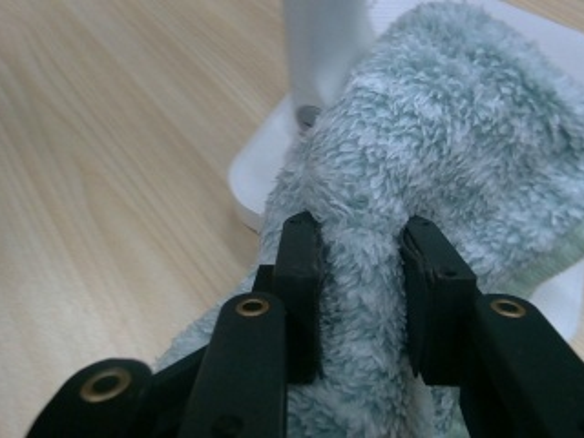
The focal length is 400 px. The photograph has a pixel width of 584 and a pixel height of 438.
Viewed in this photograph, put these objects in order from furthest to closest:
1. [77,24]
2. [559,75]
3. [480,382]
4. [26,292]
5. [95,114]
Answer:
[77,24] → [95,114] → [26,292] → [559,75] → [480,382]

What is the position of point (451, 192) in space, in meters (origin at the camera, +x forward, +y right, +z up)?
(0.092, 0.038, 0.006)

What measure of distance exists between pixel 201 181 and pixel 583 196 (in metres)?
0.12

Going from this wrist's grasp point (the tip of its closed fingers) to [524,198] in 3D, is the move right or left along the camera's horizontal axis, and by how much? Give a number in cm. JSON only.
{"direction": "right", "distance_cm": 3.8}

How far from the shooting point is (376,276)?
0.08 m

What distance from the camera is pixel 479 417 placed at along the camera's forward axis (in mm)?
63

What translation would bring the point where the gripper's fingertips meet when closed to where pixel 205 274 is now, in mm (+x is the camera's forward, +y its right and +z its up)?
(26, -46, -12)

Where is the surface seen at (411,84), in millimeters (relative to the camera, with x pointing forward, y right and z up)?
(93, 29, 32)

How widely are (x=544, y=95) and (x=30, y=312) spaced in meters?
0.16

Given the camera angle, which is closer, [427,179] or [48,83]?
[427,179]

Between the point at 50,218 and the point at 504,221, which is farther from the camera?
the point at 50,218

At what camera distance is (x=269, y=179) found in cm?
14.3

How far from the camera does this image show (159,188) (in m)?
0.15

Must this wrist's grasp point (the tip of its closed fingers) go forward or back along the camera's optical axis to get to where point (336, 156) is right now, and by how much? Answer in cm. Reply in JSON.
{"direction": "back", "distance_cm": 1.9}

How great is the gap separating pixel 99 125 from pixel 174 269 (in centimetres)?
7.6

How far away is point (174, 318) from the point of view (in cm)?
13.0

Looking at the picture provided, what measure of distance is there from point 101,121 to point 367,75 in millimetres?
125

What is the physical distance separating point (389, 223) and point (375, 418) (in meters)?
0.04

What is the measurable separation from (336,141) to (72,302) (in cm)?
10.1

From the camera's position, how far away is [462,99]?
0.09 metres

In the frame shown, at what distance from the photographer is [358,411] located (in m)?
0.08

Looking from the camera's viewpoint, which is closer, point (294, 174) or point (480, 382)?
point (480, 382)

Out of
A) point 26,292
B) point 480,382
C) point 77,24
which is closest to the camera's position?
point 480,382

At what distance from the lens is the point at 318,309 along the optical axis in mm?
76

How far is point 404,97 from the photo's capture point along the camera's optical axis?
3.61 inches

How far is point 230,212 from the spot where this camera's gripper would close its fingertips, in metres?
0.06

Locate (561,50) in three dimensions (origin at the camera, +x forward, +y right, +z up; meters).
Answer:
(0.191, 0.137, 0.086)
